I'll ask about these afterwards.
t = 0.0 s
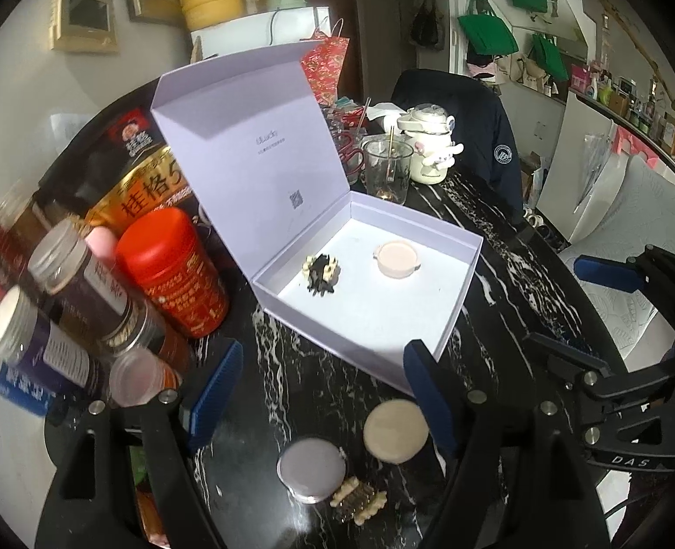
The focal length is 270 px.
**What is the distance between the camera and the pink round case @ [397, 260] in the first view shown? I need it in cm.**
~36.6 cm

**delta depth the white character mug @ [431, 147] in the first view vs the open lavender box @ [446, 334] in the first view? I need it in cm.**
~17.1 cm

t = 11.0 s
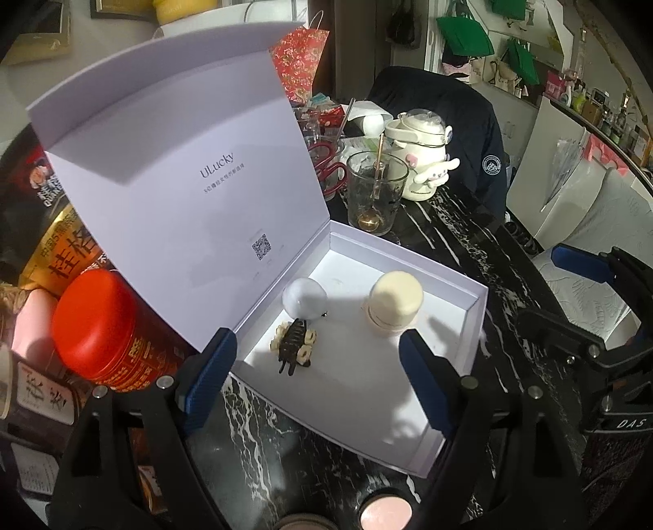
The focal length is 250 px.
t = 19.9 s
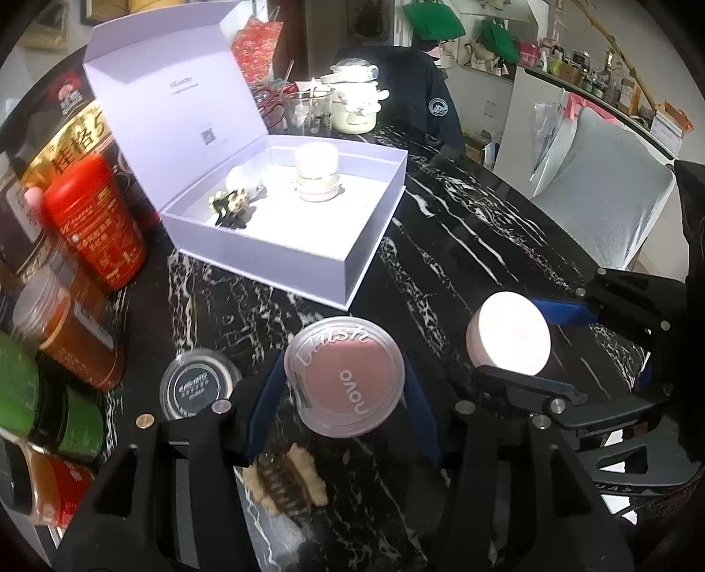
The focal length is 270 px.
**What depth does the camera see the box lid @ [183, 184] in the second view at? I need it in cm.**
~16.3 cm

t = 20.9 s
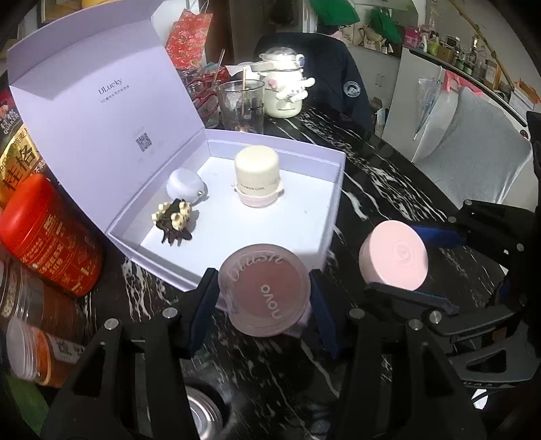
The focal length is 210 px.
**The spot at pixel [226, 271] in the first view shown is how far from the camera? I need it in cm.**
~39.7 cm

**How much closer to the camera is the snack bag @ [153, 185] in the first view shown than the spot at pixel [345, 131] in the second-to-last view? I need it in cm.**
24.9 cm

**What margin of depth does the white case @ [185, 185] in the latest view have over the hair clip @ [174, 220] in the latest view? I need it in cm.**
~3.8 cm

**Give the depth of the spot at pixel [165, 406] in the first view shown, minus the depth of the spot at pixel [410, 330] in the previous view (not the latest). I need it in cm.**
-15.7 cm

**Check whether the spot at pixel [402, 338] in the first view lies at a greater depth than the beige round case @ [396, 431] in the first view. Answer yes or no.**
yes

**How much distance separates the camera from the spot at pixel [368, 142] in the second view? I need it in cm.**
~54.4 cm

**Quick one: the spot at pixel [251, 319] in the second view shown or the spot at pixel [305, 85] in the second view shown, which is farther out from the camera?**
the spot at pixel [305, 85] in the second view shown

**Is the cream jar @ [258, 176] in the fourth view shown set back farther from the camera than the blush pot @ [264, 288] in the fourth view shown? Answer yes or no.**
yes

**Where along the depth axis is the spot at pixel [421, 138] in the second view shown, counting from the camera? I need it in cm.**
~34.1 cm

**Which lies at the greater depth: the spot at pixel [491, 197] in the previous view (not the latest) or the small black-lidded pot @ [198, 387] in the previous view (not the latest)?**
the spot at pixel [491, 197] in the previous view (not the latest)

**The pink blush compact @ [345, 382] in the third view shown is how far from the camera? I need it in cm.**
~10.9 cm

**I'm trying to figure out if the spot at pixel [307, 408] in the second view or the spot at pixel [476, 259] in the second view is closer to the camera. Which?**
the spot at pixel [307, 408] in the second view

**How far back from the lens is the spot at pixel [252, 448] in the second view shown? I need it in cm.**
~20.1 cm

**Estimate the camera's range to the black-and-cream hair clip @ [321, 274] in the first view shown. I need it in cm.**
~32.7 cm

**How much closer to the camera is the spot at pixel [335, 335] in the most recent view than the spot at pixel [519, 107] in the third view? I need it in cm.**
113.2 cm

